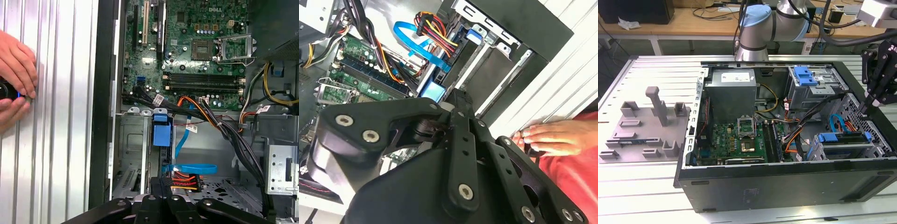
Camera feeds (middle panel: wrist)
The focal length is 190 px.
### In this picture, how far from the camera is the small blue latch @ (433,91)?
23.6 cm

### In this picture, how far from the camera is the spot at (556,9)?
33.6 cm

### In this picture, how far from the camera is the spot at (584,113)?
48.8 cm

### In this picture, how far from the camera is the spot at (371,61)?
35.3 cm

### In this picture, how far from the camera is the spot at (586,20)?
34.5 cm

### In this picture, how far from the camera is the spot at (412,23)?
33.9 cm

